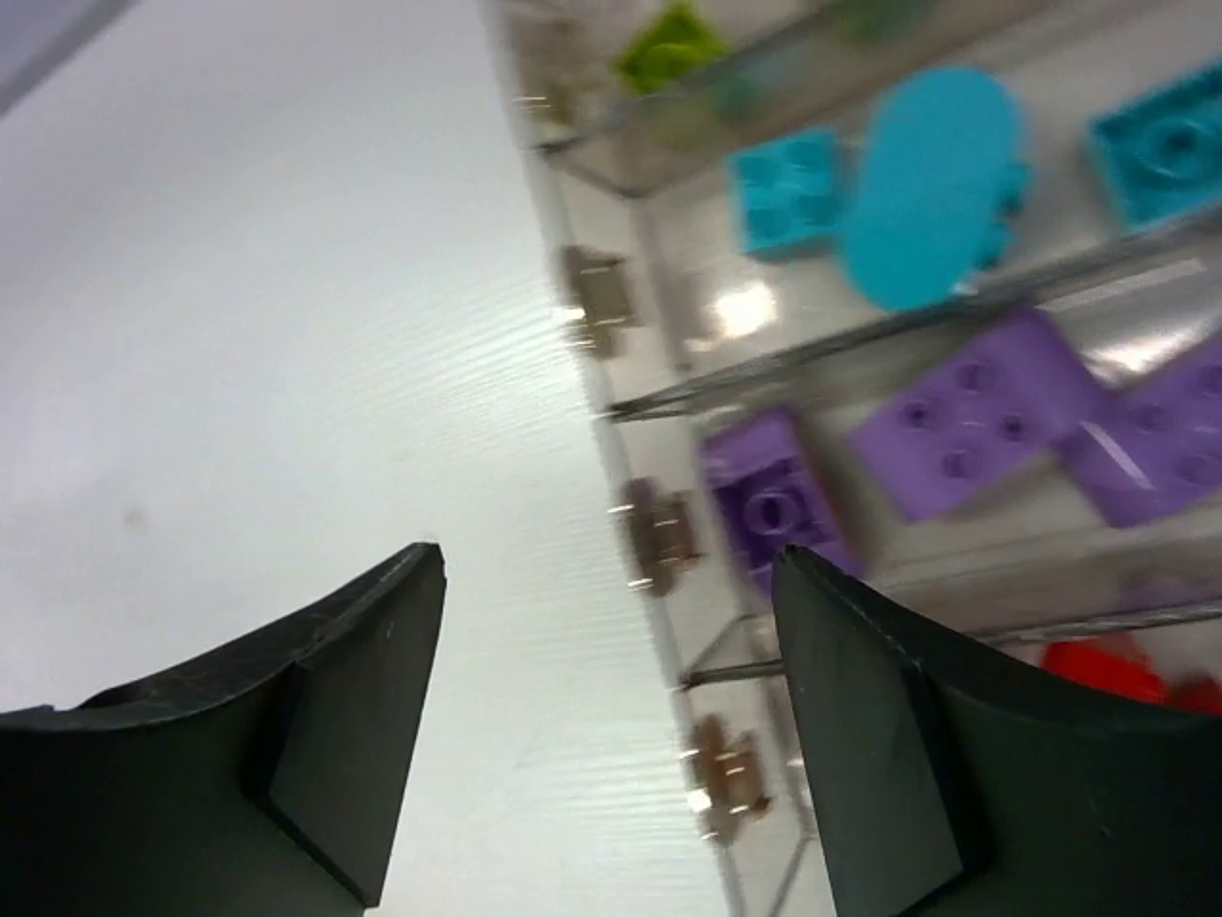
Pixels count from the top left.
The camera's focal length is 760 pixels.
The purple brick at <1016, 392> width? Answer: 0.032 meters
I want to know how far the purple brick at <1016, 392> is from the camera. Answer: 0.187 meters
What would a ruler say the purple brick at <1016, 392> is, lengthwise? Answer: 0.057 meters
